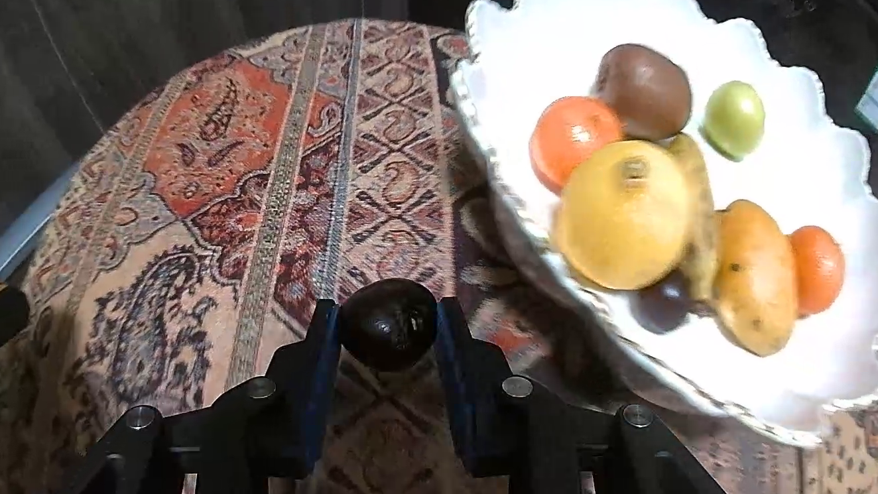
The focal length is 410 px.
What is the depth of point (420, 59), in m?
0.269
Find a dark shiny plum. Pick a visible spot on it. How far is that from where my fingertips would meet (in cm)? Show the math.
Where the fingertips would meet: pixel (387, 315), depth ~ 12.9 cm
Dark shiny plum: pixel (388, 319), depth ~ 10.7 cm
Ahead = object depth - fingertip depth = 10.7 - 12.9 = -2.2 cm
Right of the fingertips ~ 0.0 cm
Down from the fingertips ~ -0.5 cm
Straight-line distance = sqrt(ahead**2 + right**2 + down**2) = sqrt((-2.2)**2 + 0.0**2 + (-0.5)**2) = 2.3 cm
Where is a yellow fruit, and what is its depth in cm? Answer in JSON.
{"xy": [621, 220], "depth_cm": 11.8}
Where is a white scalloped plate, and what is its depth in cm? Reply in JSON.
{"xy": [536, 52], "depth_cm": 20.4}
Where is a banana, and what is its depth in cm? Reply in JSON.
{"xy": [698, 265], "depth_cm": 13.3}
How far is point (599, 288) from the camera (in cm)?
14.6
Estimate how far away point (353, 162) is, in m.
0.215
